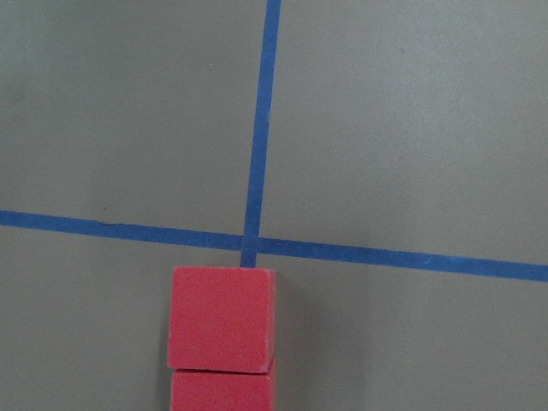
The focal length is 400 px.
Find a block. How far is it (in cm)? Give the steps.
Position in the image: (221, 318)
Edge pixels: (219, 371), (225, 268)
Size in the image = sqrt((225 - 219)^2 + (371 - 268)^2) = 103 px
True size ≈ 4.9 cm
Depth = focal length * true size / size in the image = 400 * 4.9 / 103 = 19.0 cm
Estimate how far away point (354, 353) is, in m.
0.23
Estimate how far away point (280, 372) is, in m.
0.24
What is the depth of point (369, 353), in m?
0.23
